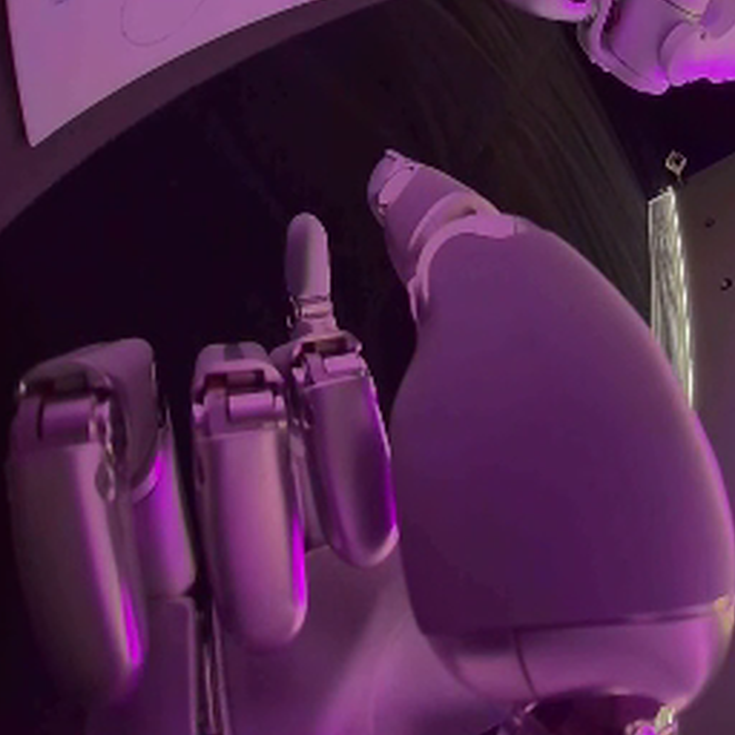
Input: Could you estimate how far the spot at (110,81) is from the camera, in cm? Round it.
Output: 18 cm
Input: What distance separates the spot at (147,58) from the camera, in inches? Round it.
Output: 7 in
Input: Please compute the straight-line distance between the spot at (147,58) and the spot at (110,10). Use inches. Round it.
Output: 2 in
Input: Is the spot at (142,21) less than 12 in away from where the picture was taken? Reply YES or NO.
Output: YES
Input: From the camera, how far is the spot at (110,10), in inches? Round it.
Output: 5 in
